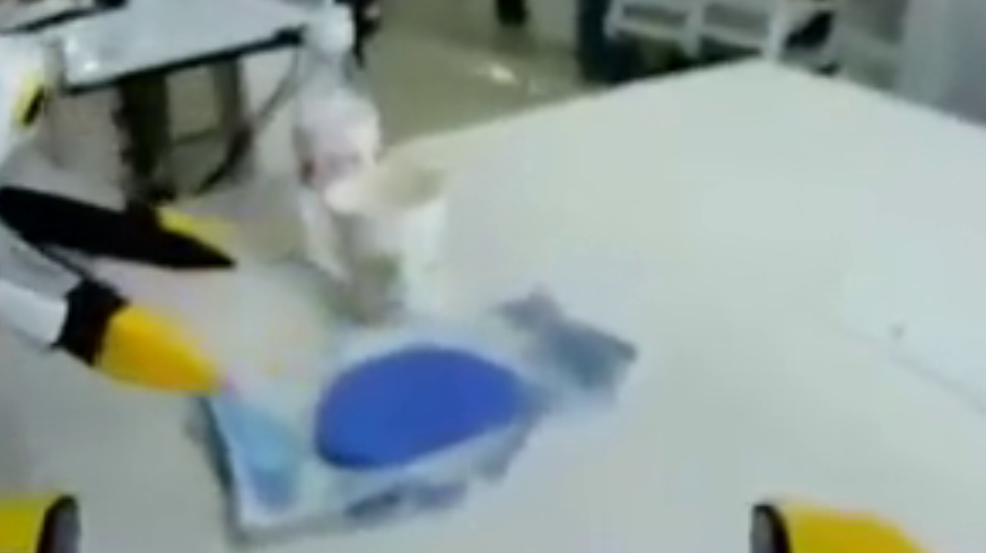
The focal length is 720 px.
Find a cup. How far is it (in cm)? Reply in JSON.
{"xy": [404, 245], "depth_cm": 41.6}
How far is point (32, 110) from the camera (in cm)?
28.0
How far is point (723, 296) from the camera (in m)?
0.440
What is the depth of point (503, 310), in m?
0.427
